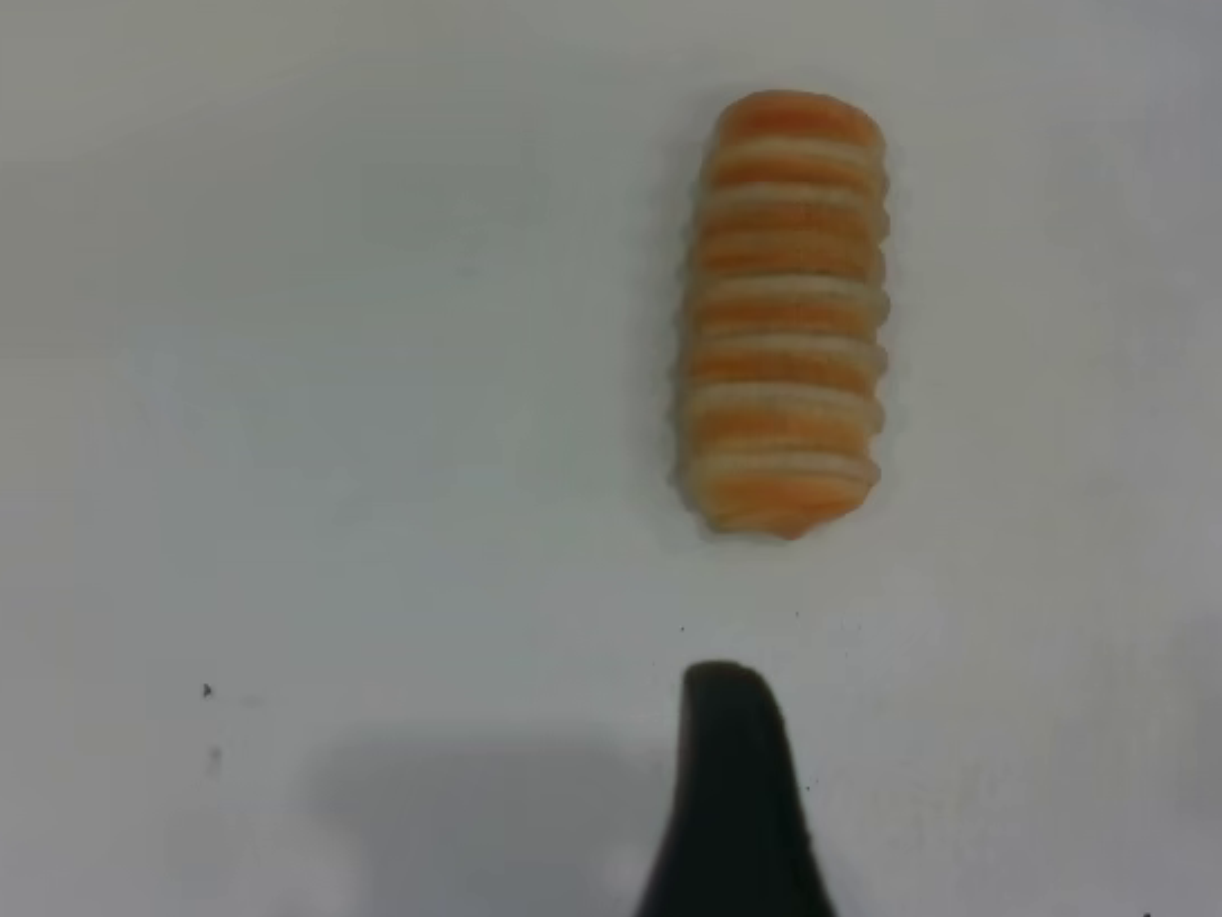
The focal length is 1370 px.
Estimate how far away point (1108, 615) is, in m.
0.44
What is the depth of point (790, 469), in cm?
41.5
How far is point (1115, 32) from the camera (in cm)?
49.0
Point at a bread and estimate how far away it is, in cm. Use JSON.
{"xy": [785, 312], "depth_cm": 42.9}
